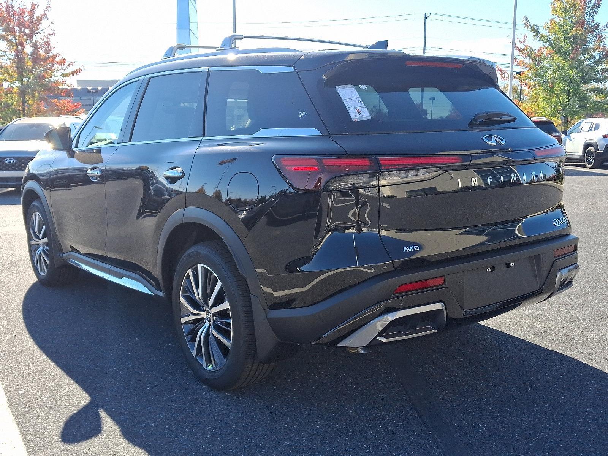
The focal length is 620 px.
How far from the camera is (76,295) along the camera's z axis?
17.7 feet

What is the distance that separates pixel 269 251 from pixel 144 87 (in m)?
1.93

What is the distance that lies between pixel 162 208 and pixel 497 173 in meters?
1.89

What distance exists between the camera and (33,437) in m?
2.93

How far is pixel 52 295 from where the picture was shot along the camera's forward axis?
5387mm

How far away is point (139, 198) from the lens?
3.89m

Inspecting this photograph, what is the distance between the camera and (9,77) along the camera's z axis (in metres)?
27.5

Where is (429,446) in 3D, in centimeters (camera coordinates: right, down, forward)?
(56, 98, 279)

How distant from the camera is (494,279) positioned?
3092 mm

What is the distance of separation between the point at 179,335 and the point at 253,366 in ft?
2.32

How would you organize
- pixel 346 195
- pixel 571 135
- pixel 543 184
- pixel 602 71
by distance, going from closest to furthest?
pixel 346 195 < pixel 543 184 < pixel 571 135 < pixel 602 71

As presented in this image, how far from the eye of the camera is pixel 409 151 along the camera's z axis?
2.90m

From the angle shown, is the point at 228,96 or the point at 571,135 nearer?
the point at 228,96

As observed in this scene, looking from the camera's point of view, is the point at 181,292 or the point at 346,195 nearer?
the point at 346,195

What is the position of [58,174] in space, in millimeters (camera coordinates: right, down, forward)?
(-1983, -431, 5027)

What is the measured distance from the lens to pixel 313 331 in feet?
9.46

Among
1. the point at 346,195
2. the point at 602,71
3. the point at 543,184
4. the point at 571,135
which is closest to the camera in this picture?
the point at 346,195

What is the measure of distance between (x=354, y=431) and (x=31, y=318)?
2.92 metres

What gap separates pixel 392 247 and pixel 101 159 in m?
2.47

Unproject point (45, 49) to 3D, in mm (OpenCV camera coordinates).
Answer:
(-11749, -8118, 28344)

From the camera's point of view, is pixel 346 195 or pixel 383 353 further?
pixel 383 353

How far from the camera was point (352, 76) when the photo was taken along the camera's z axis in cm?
314

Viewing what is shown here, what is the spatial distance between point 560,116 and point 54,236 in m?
28.4
